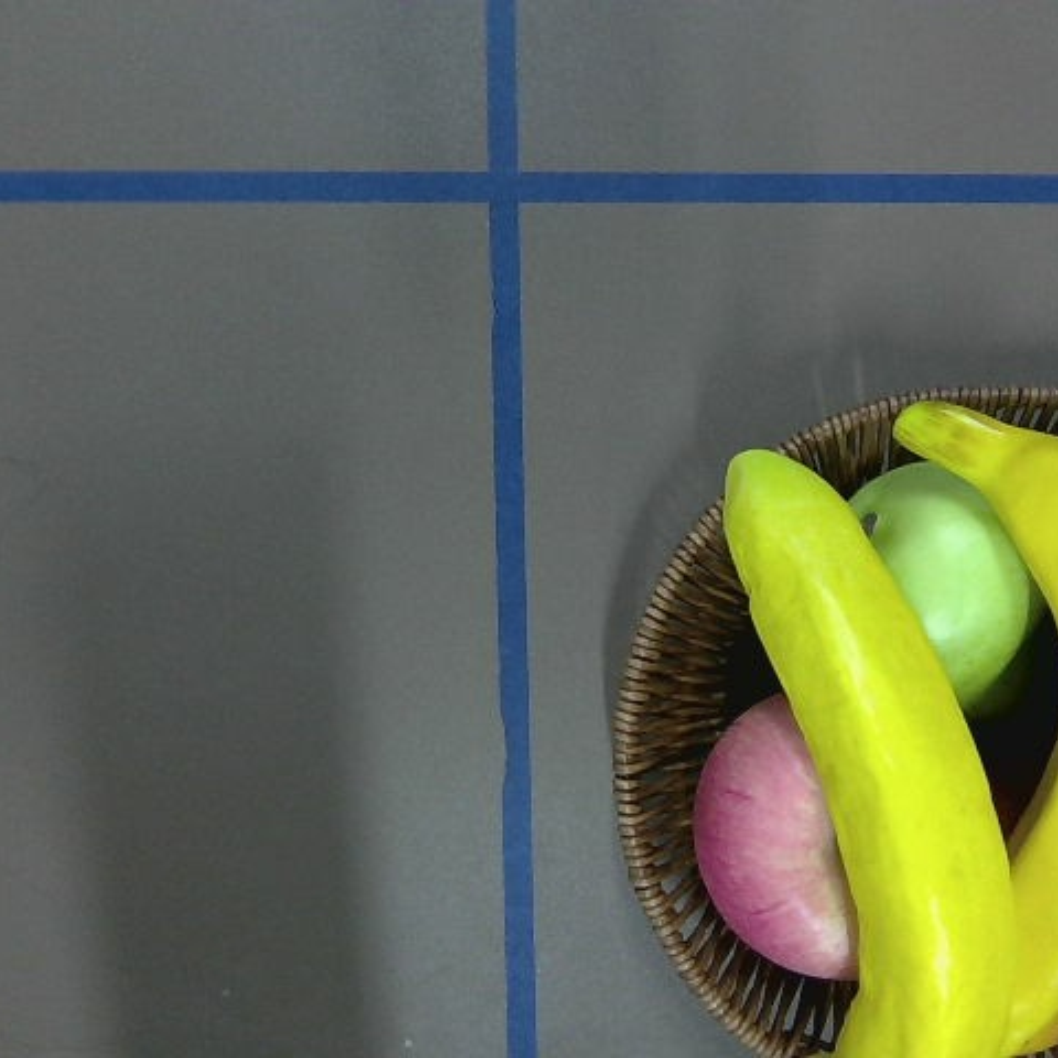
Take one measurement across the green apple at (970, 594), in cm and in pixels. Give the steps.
Actual size ≈ 7.3 cm
Opposite edges: (900, 466), (1020, 684)
Size in pixels = √((1020 − 900)² + (684 − 466)²) = 249 px
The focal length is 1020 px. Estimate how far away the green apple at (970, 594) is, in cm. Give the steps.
Depth = focal length × actual size ÷ size in pixels = 1020 × 7.3 ÷ 249 = 29.9 cm
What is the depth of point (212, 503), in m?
0.342
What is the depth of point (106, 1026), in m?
0.342
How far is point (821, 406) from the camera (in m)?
0.358
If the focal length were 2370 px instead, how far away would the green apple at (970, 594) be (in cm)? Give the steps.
Depth = focal length × actual size ÷ size in pixels = 2370 × 7.3 ÷ 249 = 69.5 cm
